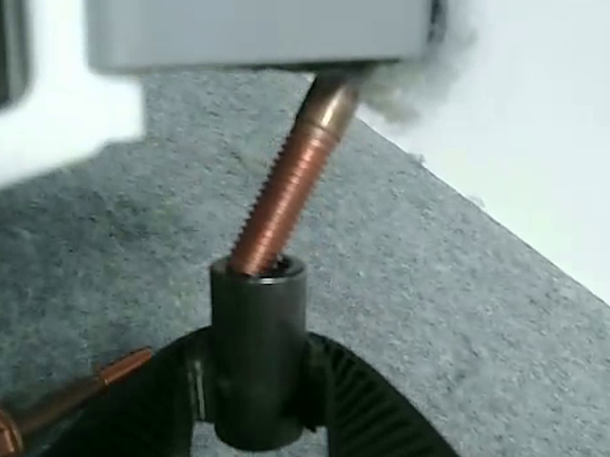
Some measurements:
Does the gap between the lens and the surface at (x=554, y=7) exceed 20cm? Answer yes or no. Yes
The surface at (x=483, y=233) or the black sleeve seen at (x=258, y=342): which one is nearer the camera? black sleeve seen at (x=258, y=342)
